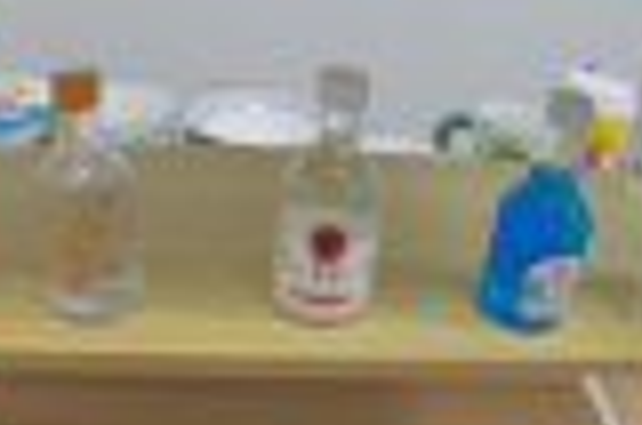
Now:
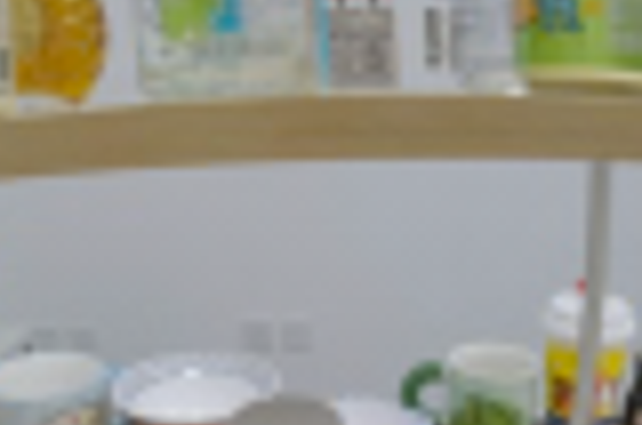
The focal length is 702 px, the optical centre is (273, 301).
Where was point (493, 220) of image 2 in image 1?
[463, 1]
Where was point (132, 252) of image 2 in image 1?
[106, 7]
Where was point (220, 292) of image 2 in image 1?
[192, 48]
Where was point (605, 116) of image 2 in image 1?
out of view
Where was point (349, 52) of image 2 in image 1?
out of view
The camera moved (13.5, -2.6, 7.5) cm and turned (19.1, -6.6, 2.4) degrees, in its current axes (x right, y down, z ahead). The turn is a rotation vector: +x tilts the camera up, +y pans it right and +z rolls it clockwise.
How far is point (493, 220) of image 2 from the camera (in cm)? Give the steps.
In image 1: (463, 1)
Lens distortion: too large to triangulate
Estimated depth ≈ 195.2 cm
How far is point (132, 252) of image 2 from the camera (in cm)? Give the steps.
In image 1: (106, 7)
Lens distortion: too large to triangulate
Estimated depth ≈ 204.6 cm
